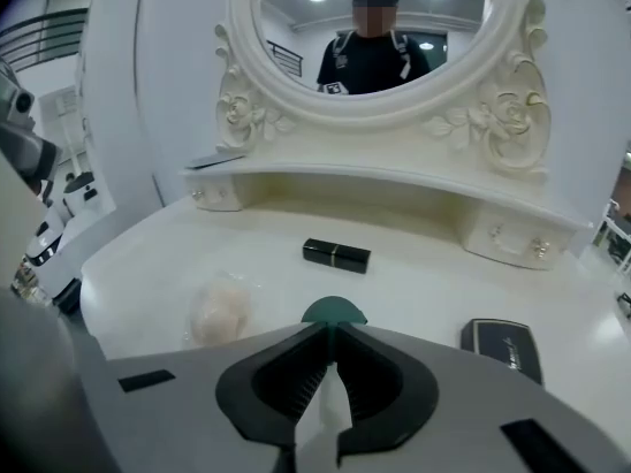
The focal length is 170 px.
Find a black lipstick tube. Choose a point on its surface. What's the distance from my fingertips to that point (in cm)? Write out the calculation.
Where the fingertips would meet: at (327, 318), depth ≈ 10.7 cm
Black lipstick tube: at (336, 254), depth ≈ 18.0 cm
Ahead = object depth - fingertip depth = 18.0 - 10.7 = 7.3 cm
Right of the fingertips ≈ 0.6 cm
Down from the fingertips ≈ -3.4 cm
Straight-line distance = √(ahead² + right² + down²) = √(7.3² + 0.6² + (-3.4)²) = 8.1 cm
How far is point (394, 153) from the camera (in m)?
0.270
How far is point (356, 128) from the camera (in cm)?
26.5
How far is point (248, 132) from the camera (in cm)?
32.8
